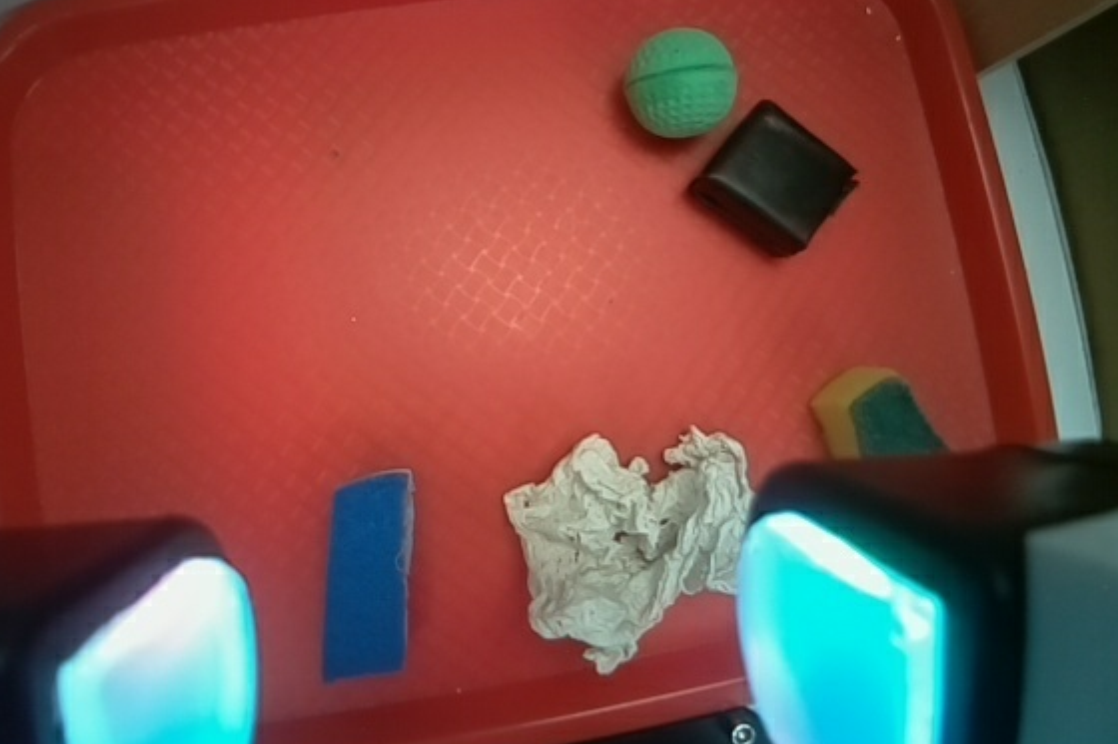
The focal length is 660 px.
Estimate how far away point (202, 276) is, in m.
0.26
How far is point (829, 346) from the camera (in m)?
0.28
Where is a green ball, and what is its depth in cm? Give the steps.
Pixel: (683, 78)
Opposite edges: (625, 82), (735, 82)
Apparent span = 735 − 625 = 110 px
True span ≈ 4.3 cm
Distance from the camera = focal length × true span ÷ apparent span = 660 × 4.3 ÷ 110 = 25.8 cm
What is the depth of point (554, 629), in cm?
24.9
